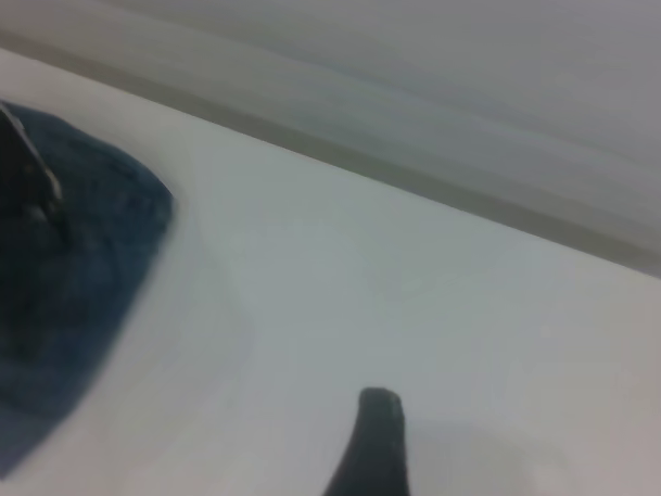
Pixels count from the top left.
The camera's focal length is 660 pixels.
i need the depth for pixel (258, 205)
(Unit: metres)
Pixel (258, 205) lies at roughly 0.609 metres from the camera.
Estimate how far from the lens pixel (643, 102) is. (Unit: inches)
From where the picture was taken, pixel (643, 102) is about 20.9 inches away.
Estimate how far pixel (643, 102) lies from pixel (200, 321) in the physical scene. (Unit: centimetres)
The straight-line distance between pixel (200, 321) and pixel (643, 102) is 40.3 centimetres.
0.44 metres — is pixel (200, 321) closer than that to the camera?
no
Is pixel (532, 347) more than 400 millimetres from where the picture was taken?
yes
